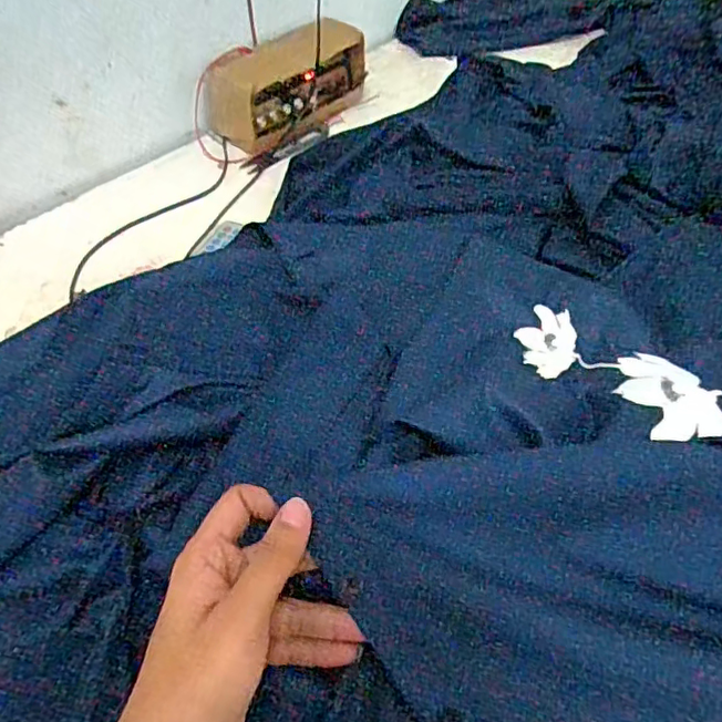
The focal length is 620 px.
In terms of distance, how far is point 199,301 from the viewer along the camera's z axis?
46.9cm

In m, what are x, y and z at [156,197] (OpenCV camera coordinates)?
(-0.207, -0.166, 0.630)

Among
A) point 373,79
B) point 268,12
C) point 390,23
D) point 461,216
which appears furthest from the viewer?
point 390,23

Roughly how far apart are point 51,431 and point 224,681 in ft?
0.701

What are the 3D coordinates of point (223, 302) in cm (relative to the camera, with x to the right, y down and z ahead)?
(-10.5, -4.4, 47.3)

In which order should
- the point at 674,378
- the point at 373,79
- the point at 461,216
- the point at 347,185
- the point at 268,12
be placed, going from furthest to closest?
the point at 373,79 → the point at 268,12 → the point at 347,185 → the point at 461,216 → the point at 674,378

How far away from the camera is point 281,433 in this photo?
0.413 metres

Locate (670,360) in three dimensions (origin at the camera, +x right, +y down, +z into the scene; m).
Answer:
(0.215, 0.000, 0.436)

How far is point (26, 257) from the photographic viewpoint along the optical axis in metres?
0.572

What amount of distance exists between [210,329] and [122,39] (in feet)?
1.113

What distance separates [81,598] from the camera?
14.89 inches

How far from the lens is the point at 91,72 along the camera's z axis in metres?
0.591

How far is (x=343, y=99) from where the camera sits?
0.729 metres

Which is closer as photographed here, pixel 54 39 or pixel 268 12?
pixel 54 39

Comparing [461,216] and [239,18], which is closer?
[461,216]

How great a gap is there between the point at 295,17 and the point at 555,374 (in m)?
0.530

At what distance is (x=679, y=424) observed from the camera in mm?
384

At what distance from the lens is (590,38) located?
0.827 meters

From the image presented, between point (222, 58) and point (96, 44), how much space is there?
0.436 feet

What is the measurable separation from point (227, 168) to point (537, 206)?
12.83 inches

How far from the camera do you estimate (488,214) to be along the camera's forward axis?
21.64 inches

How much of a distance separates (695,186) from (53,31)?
56.8 cm

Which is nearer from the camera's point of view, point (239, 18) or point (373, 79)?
point (239, 18)
